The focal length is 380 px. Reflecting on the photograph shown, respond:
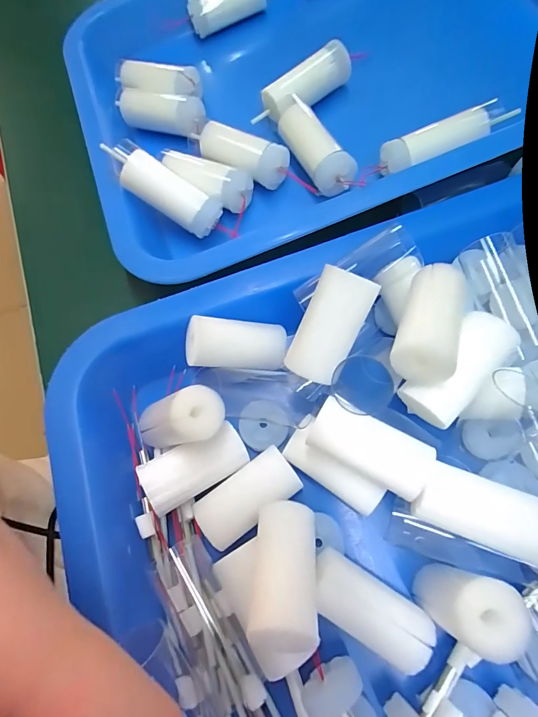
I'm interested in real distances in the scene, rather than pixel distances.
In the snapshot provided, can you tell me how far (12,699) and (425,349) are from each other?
12.2 centimetres

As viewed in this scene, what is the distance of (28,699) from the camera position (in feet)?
0.21

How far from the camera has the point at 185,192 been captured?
0.19 meters

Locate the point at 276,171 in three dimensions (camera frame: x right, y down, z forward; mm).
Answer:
(4, -98, 198)

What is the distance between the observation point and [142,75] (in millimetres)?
231

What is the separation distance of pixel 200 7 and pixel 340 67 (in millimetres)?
107

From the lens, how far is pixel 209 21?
24.7 cm

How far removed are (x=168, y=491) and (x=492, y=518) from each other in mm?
108

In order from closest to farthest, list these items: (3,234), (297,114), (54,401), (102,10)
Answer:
(54,401), (297,114), (102,10), (3,234)

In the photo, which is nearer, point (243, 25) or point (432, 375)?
point (432, 375)

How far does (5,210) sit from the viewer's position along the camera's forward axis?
1091mm

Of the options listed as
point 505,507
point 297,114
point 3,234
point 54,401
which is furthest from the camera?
point 3,234

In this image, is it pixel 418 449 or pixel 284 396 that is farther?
pixel 284 396

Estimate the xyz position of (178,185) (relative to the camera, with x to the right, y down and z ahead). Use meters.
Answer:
(-0.045, -0.086, 0.188)

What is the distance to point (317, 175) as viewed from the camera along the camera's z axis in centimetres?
18.9

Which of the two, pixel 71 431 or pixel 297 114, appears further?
pixel 297 114

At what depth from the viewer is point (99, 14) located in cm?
24.4

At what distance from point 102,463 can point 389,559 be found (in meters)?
0.12

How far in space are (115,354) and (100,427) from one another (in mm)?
31

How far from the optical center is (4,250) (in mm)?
1140

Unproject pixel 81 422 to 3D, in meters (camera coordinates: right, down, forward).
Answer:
(-0.078, 0.026, 0.157)

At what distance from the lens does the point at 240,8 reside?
24.7 centimetres

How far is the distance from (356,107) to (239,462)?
8.54 inches
